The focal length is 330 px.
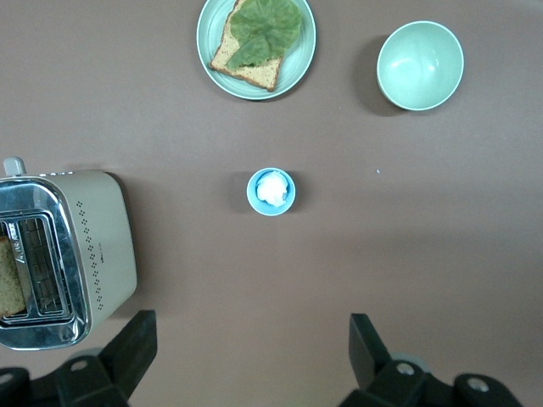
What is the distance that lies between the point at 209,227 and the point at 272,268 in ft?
0.465

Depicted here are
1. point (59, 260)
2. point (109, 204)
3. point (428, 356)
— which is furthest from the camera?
point (428, 356)

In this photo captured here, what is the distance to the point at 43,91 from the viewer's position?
588 millimetres

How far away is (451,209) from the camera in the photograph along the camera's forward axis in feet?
1.968

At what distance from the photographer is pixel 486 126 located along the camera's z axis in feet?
1.889

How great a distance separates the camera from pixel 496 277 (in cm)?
61.7

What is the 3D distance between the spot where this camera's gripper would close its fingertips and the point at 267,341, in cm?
52.7

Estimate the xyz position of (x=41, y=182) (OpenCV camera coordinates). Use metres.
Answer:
(-0.314, -0.033, 0.439)

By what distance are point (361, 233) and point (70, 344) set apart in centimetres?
50.5

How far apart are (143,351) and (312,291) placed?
1.714 feet

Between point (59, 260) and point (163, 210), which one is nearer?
point (59, 260)

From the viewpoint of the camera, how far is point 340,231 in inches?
24.11

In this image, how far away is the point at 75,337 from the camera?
47.6cm

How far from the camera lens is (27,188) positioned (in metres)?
0.433

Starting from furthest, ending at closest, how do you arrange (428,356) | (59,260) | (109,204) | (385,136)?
(428,356) > (385,136) > (109,204) > (59,260)

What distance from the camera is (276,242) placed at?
2.032 feet

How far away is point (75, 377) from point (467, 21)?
69.8 cm

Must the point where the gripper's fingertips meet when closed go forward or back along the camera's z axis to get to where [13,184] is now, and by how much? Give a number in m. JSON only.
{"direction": "forward", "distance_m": 0.268}

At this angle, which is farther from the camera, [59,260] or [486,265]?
[486,265]

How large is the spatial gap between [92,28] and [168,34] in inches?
5.25

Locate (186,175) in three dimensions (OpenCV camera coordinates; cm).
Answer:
(-16.2, -5.7, 60.5)

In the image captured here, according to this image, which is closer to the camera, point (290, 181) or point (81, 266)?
point (81, 266)

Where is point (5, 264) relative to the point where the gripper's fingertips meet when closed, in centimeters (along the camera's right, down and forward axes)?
(-35.2, 1.6, 27.6)

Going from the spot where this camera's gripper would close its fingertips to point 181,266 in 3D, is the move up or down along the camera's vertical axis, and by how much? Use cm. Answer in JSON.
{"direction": "down", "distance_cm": 5.2}

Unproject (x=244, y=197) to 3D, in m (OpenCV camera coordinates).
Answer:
(-0.054, -0.018, 0.608)

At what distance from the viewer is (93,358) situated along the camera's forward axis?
11.1 centimetres

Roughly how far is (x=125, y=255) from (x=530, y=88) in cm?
76.5
